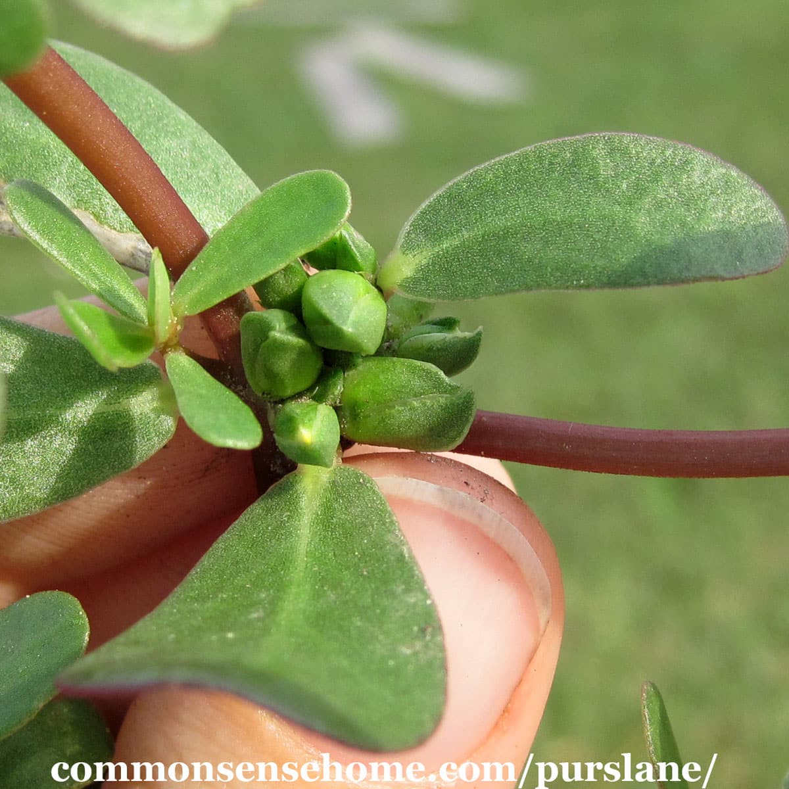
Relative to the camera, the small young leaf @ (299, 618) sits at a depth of 0.060 m.
